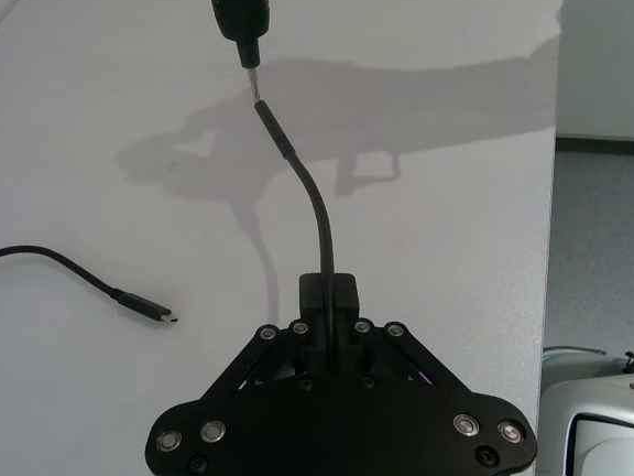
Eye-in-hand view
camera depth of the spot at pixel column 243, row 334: 0.229 metres.
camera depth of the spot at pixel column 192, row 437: 0.099 metres.
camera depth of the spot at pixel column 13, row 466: 0.208 metres.
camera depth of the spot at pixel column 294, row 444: 0.097 metres.
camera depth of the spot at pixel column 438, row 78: 0.303 metres.
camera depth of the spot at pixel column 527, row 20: 0.324 metres.
